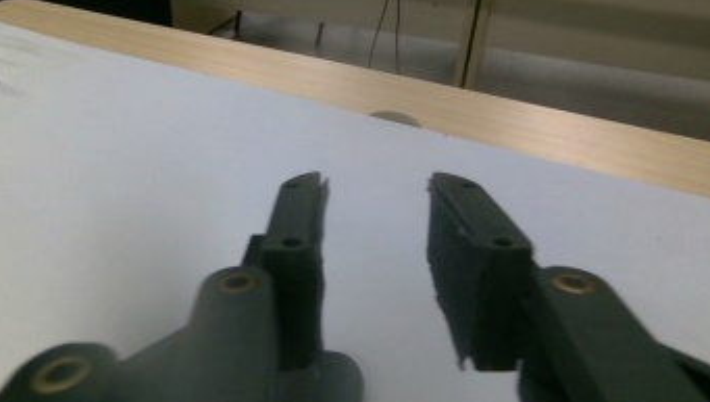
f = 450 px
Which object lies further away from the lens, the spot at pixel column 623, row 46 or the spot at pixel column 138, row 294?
spot at pixel column 623, row 46
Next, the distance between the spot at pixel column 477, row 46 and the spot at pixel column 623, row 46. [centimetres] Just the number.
40
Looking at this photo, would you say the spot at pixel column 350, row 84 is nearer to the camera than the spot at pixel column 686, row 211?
no
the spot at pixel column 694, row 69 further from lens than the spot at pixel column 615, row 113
no
